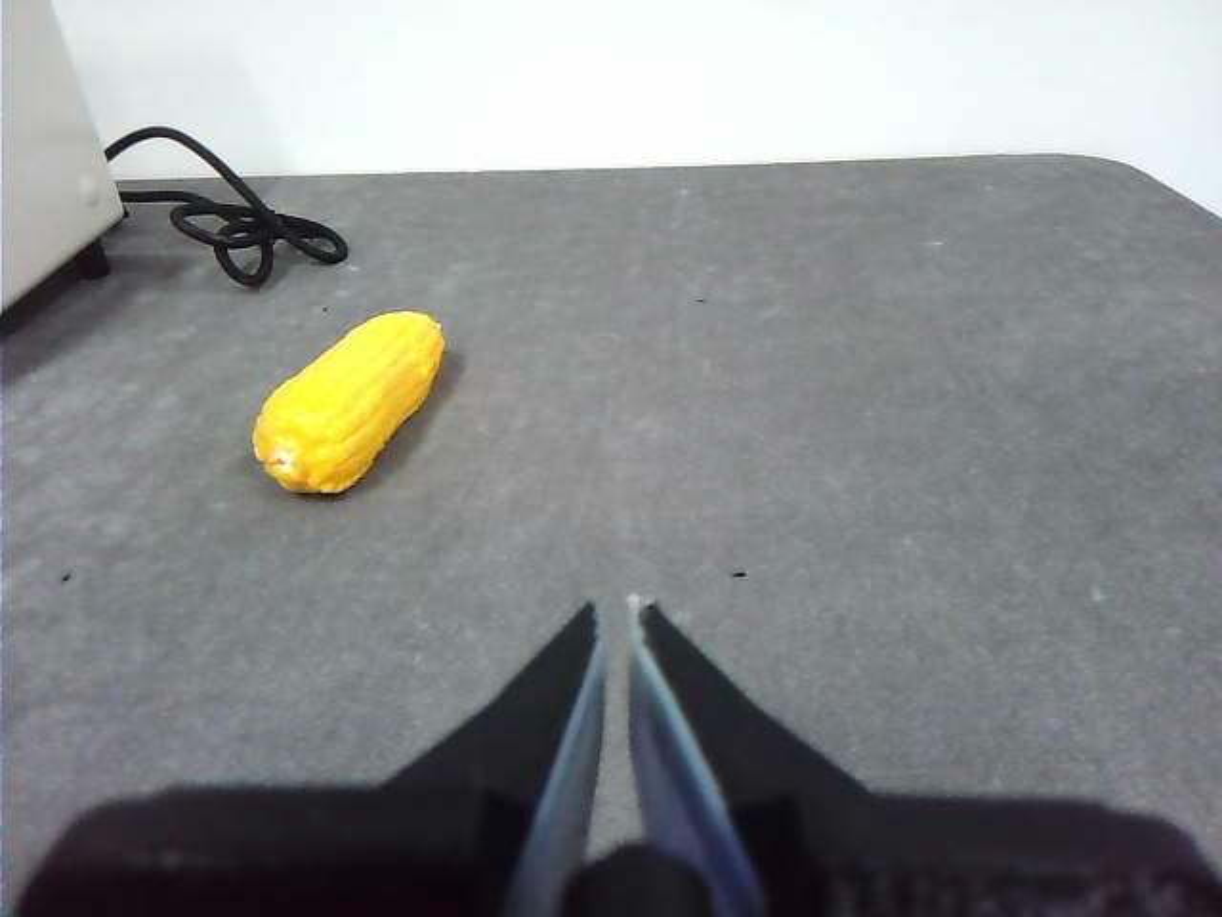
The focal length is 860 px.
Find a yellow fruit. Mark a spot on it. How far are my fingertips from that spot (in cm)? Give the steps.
Where the fingertips would meet: at (625, 621), depth ≈ 13.4 cm
Yellow fruit: at (325, 425), depth ≈ 33.8 cm
Forward = object depth − fingertip depth = 33.8 − 13.4 = 20.4 cm
Right of the fingertips ≈ -11.8 cm
Down from the fingertips ≈ -3.8 cm
Distance = √(forward² + right² + down²) = √(20.4² + (-11.8)² + (-3.8)²) = 23.9 cm
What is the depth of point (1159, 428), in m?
0.382
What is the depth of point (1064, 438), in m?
0.378
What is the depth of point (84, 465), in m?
0.378
